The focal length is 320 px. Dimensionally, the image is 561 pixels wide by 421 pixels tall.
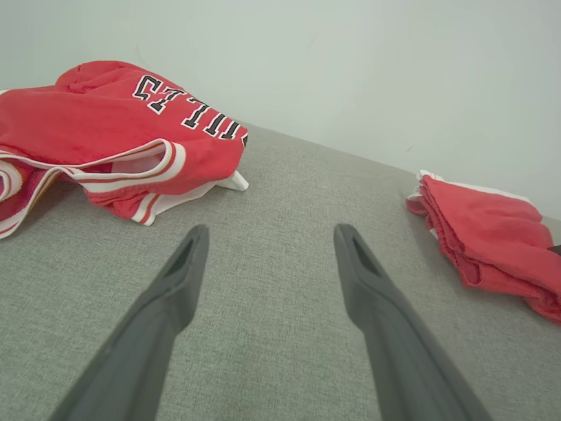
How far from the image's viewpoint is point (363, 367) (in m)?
0.198

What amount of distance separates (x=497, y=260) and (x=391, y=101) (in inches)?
18.43

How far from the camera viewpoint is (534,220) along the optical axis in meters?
0.327

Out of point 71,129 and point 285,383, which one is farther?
point 71,129

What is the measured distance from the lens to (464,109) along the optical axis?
636mm

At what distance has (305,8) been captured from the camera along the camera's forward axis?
0.572 m

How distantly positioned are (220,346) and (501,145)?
28.63 inches

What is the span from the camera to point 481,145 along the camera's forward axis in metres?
0.668

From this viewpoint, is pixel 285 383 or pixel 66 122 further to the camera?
pixel 66 122

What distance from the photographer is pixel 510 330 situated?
0.834ft

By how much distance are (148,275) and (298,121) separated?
0.535m

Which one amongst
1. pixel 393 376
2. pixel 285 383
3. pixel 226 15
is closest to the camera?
pixel 393 376

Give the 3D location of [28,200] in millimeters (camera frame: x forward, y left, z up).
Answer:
(211, 180, 8)

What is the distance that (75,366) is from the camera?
6.18 inches

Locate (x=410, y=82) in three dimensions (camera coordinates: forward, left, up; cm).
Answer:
(62.0, -25.2, 24.9)

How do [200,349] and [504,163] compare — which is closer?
[200,349]

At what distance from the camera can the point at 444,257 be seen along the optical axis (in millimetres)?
307

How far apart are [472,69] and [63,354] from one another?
0.739 meters

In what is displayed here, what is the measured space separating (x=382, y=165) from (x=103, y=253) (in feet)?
1.358

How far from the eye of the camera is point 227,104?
0.662 metres

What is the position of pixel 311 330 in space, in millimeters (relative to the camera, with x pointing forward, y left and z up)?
(208, -21, -81)

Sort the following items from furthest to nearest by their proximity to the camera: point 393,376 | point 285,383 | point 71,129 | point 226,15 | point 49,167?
point 226,15, point 71,129, point 49,167, point 285,383, point 393,376

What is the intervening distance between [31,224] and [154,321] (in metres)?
0.208
